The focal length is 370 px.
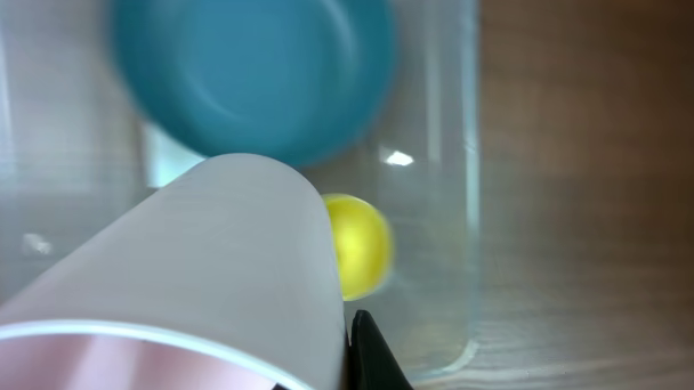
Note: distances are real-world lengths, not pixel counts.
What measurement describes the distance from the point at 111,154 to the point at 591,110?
50.4cm

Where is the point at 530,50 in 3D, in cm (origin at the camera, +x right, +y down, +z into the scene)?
(20.1, -15.9, 40.5)

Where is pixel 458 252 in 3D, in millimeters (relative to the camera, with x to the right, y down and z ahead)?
(119, 62, 397)

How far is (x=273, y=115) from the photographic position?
32.2cm

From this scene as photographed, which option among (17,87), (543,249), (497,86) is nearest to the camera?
(17,87)

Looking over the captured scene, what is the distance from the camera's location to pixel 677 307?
477 millimetres

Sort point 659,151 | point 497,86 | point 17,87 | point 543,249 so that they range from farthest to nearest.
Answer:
point 659,151 > point 543,249 > point 497,86 > point 17,87

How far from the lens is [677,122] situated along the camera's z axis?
0.460 metres

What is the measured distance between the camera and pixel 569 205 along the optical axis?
42.8cm

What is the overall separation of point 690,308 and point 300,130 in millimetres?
557

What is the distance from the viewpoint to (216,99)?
0.311 m

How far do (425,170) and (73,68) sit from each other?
12.88 inches

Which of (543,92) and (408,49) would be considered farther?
(543,92)

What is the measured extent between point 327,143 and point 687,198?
487 mm

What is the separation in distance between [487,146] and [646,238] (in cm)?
25.5

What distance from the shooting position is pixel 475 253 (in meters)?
0.402

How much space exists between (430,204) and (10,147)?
374mm

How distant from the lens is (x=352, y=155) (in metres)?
0.364

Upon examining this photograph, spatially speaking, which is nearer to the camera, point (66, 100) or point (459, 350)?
point (66, 100)

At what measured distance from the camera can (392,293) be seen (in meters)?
0.382

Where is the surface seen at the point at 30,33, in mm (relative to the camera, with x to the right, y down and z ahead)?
(-256, -130, 297)

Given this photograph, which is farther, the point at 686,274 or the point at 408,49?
the point at 686,274

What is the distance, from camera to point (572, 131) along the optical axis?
0.423m
